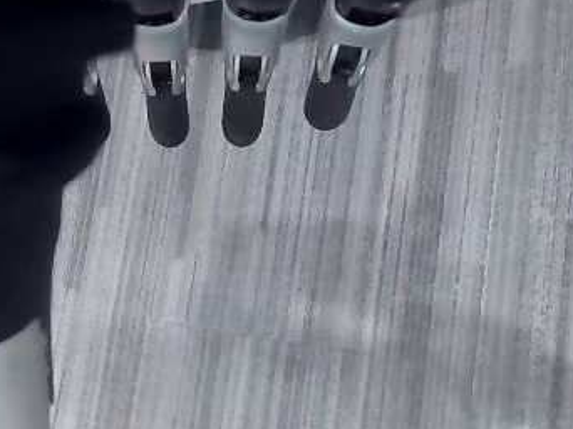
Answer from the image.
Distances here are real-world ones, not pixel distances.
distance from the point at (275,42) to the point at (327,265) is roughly 48.0 centimetres
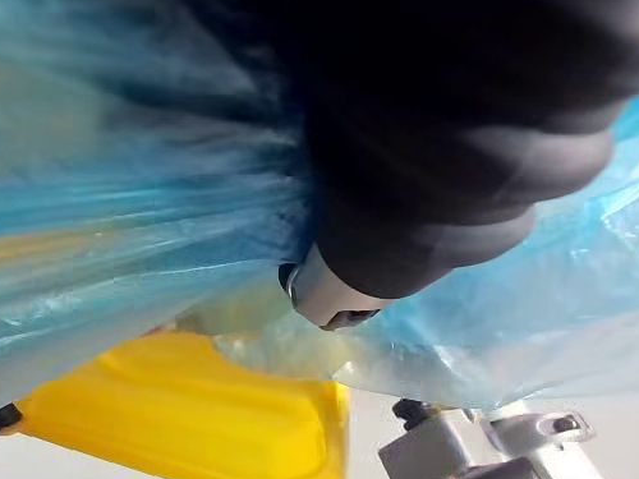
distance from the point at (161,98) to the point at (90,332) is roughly 7.6 centimetres
